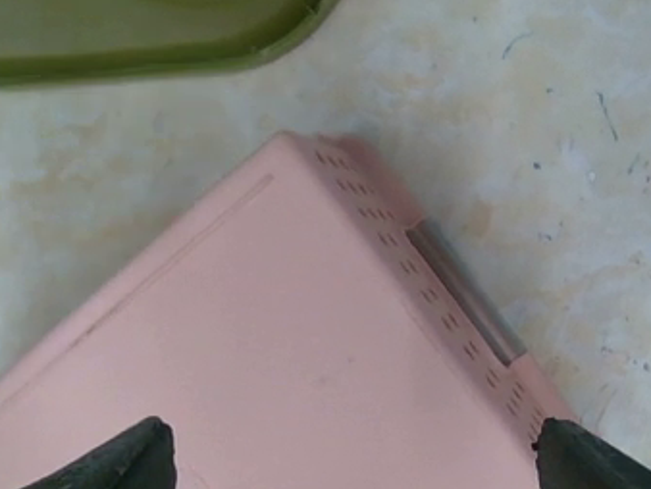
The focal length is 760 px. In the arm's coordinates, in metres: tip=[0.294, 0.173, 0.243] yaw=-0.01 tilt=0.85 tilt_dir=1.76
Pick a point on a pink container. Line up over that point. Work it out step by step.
Pink container: at (351, 405)
Where the gripper would land: (447, 365)
Error right in the image: about -0.038 m
Error up in the image: about -0.017 m
Image right, in the arm's axes = (cos(yaw), sin(yaw)) = (cos(-0.01), sin(-0.01)) = (1.000, -0.010)
Image up, in the arm's axes = (-sin(yaw), cos(yaw)) = (0.010, 1.000)
Move = error right * image right + error up * image up = -0.038 * (1.000, -0.010) + (-0.017) * (0.010, 1.000) = (-0.038, -0.017) m
Target = tip + move = (0.294, 0.173) + (-0.038, -0.017) = (0.256, 0.156) m
Length of the move = sqrt((-0.038)^2 + (-0.017)^2) = 0.042 m
Lined up to begin with (within 0.02 m)? 0.042 >= 0.02, so no
